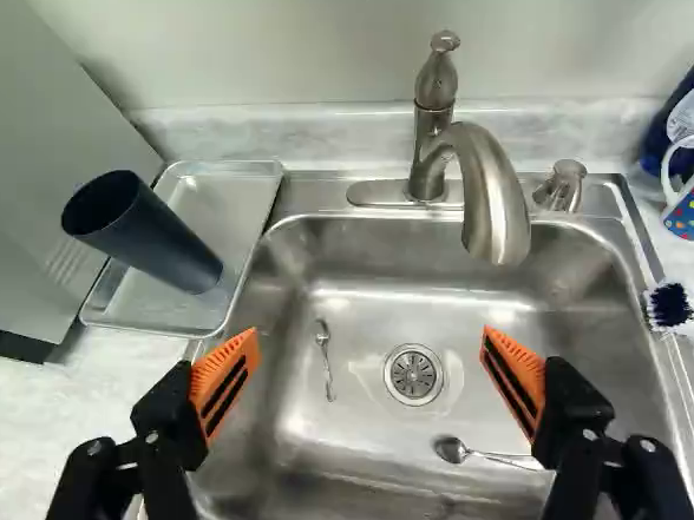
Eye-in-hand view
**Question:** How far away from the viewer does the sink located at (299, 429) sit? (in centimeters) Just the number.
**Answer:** 50.6

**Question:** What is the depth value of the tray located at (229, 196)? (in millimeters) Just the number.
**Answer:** 533

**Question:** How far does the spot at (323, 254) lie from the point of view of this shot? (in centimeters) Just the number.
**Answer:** 55.7

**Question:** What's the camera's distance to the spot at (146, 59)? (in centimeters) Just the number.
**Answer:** 45.9

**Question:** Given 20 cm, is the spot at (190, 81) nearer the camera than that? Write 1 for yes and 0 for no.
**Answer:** 0

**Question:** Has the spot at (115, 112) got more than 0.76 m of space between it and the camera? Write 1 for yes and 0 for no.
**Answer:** 0

